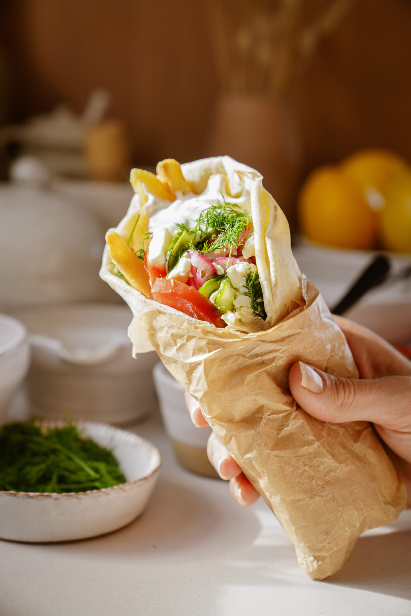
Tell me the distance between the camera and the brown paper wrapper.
49.6 centimetres.

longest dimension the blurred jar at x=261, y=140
15.2 centimetres.

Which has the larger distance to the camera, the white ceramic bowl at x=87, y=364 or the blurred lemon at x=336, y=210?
The blurred lemon.

